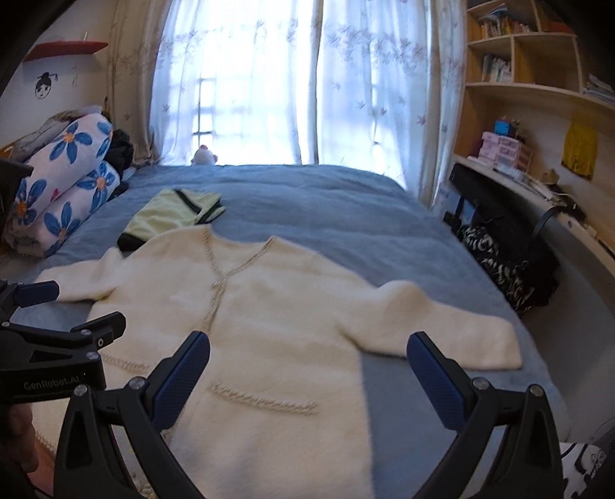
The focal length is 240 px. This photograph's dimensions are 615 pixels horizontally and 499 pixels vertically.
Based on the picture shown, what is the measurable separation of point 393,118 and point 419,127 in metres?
0.160

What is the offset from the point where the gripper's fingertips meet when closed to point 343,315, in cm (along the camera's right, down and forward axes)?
(5.9, 5.0, 26.6)

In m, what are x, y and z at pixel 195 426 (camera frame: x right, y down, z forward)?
(-0.132, 0.189, 0.204)

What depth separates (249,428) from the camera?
0.220 meters

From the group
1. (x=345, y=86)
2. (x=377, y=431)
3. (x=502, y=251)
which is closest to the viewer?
(x=377, y=431)

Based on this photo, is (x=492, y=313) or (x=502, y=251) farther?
(x=502, y=251)

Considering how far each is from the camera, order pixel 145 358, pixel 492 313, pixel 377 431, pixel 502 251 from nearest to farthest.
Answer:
1. pixel 377 431
2. pixel 145 358
3. pixel 492 313
4. pixel 502 251

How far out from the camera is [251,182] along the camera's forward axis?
93.3 centimetres

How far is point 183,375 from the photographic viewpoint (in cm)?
7.9

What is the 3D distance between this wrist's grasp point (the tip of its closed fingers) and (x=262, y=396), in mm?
196

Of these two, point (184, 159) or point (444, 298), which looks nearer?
point (444, 298)

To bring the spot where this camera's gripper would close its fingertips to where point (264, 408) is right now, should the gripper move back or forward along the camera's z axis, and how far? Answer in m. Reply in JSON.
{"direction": "forward", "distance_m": 0.118}

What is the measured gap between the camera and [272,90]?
3.351 feet

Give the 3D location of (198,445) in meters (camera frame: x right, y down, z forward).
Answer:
(-0.123, 0.202, 0.184)

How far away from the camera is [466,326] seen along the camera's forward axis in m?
0.388

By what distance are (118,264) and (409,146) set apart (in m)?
1.391

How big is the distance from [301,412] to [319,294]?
0.229 metres

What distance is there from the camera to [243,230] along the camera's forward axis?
62.9cm

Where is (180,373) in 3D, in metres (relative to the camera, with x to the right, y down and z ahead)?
(-0.051, 0.043, 0.076)

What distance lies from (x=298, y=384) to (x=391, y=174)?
134.9 cm

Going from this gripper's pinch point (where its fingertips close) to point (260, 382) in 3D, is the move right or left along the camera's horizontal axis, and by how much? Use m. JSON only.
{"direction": "left", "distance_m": 0.065}

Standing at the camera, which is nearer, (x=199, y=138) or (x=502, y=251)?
(x=502, y=251)

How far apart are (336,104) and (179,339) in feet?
4.150

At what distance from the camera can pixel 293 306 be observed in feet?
1.340

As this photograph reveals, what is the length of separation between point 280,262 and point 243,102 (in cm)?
113.9

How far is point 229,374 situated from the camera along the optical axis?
282 mm

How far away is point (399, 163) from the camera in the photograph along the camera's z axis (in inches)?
47.72
